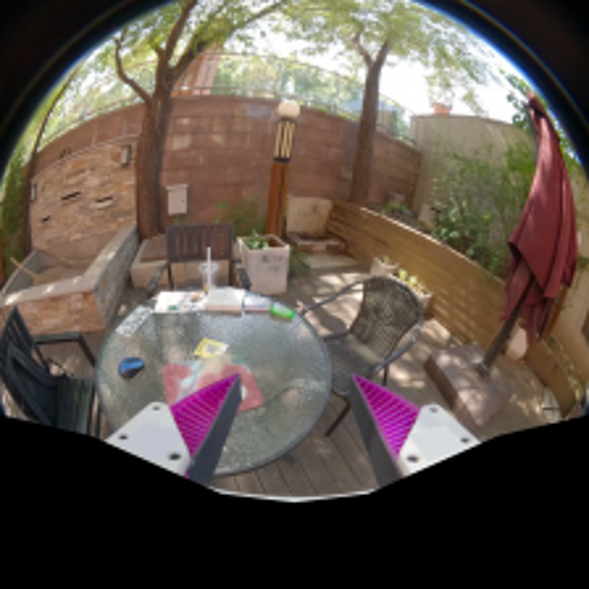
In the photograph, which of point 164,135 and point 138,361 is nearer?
point 138,361

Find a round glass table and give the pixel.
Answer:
[277, 408]

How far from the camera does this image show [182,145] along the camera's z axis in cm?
256.1

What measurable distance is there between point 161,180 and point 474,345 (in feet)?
14.875

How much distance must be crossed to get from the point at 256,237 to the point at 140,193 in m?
1.949

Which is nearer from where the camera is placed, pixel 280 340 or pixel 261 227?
pixel 280 340

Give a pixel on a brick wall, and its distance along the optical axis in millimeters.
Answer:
[224, 159], 2967 millimeters

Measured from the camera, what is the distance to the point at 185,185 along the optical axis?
2813 millimetres

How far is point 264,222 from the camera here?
3604 millimetres

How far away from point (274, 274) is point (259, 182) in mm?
2000

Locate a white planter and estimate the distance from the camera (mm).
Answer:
(264, 264), 2145 mm

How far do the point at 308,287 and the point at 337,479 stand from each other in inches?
80.71

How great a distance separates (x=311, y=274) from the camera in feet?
9.683

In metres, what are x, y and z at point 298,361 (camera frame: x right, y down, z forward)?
(0.011, 0.209, 0.691)

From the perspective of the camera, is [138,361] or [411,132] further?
[411,132]

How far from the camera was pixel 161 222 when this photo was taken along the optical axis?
9.886 ft

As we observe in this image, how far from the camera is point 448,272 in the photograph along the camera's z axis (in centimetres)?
215.2

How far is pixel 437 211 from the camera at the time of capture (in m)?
3.359

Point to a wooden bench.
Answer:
[429,264]

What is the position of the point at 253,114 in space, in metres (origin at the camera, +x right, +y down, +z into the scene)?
(-0.641, -2.788, 2.710)

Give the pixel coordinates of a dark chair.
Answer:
(38,374)

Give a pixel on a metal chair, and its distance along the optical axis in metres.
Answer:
(385, 314), 1.238 metres

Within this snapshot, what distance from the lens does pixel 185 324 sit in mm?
755
